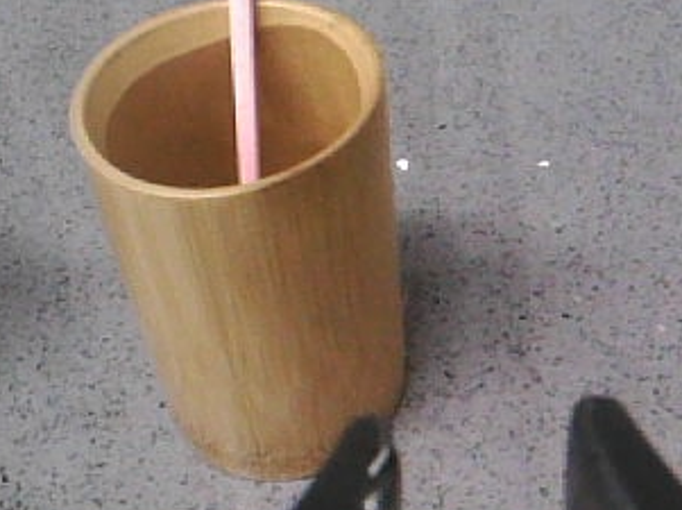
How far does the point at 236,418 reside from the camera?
33.4cm

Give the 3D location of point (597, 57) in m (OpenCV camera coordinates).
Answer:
(0.116, -0.089, 0.494)

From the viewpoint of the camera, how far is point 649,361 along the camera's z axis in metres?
0.379

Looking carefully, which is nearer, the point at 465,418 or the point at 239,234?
the point at 239,234

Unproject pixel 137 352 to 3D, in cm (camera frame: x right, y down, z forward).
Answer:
(-7.0, 3.3, 40.2)

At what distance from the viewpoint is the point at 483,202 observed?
437 mm

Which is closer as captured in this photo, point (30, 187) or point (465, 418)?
point (465, 418)

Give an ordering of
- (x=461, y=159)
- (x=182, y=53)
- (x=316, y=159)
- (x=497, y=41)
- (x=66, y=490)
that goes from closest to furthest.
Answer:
(x=316, y=159), (x=182, y=53), (x=66, y=490), (x=461, y=159), (x=497, y=41)

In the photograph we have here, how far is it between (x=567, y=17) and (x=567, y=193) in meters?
0.120

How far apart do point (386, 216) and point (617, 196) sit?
0.158 metres

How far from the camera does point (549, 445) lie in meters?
0.361

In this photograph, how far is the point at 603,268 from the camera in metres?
0.409

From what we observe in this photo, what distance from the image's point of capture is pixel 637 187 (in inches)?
17.16

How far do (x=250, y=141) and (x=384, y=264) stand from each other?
0.180 ft

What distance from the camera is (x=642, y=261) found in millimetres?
410

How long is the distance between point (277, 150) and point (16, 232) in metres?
0.141

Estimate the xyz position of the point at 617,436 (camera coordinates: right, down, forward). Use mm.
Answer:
(25, 17, 102)

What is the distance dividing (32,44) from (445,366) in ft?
0.871

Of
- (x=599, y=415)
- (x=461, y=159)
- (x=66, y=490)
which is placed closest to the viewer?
(x=599, y=415)

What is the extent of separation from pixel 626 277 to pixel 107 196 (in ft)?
0.671

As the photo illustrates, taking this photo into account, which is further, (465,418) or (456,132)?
(456,132)

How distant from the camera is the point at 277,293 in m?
0.291

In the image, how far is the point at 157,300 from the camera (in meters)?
0.303
